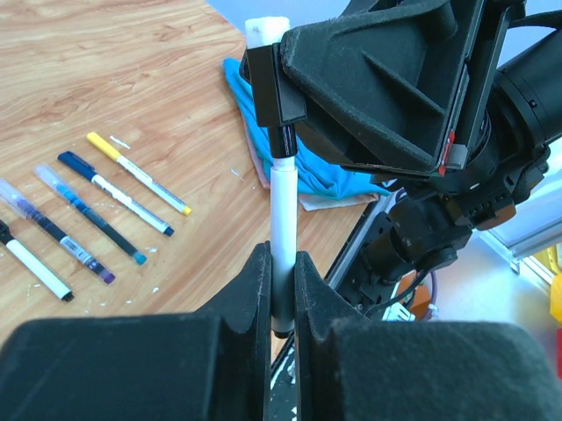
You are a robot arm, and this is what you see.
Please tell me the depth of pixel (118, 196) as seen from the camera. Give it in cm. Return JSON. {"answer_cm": 35.7}
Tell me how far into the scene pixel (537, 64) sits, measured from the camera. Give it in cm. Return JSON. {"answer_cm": 19.9}
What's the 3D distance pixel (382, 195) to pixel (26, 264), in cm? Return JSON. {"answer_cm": 49.2}
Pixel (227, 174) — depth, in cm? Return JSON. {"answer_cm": 45.3}
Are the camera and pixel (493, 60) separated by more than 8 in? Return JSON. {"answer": false}
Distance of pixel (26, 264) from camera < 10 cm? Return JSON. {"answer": false}
